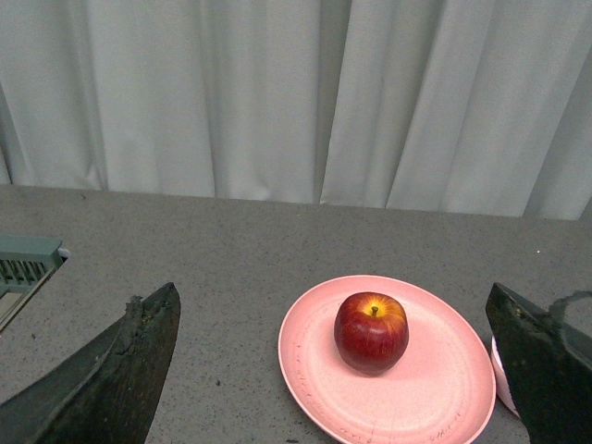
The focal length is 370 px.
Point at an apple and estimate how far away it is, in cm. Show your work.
Position in the image: (371, 328)
Edge pixels: (371, 292), (371, 375)
Span in pixels = 375 - 292 = 83 px
Physical span ≈ 8.3 cm
Distance from the camera = focal length * physical span / span in pixels = 370 * 8.3 / 83 = 37.0 cm
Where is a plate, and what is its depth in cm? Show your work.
Position in the image: (437, 395)
Edge pixels: (279, 359), (488, 359)
Span in pixels = 488 - 279 = 209 px
Physical span ≈ 22.4 cm
Distance from the camera = focal length * physical span / span in pixels = 370 * 22.4 / 209 = 39.7 cm
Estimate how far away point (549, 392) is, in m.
0.077
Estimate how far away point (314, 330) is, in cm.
43.4
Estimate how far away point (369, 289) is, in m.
0.485
